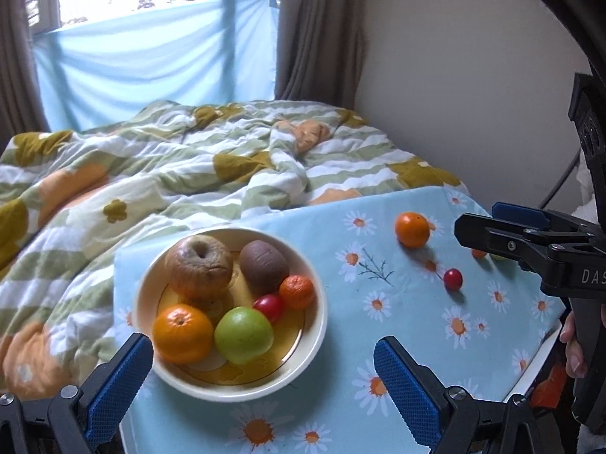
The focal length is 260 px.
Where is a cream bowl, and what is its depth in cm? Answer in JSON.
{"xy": [316, 337], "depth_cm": 23.8}
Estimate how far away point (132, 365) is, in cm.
8.7
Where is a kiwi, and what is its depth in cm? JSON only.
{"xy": [264, 266], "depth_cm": 27.5}
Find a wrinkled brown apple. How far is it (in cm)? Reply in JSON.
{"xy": [198, 266], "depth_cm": 24.0}
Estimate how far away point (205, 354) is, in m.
0.22
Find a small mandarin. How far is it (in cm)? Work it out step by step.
Pixel: (297, 291)
Edges: (294, 274), (299, 310)
Span in pixels = √((299 - 294)² + (310 - 274)²) = 36 px
Physical span ≈ 3.7 cm
Distance from the camera = focal length × physical span / span in pixels = 260 × 3.7 / 36 = 26.7 cm
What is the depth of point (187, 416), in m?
0.21
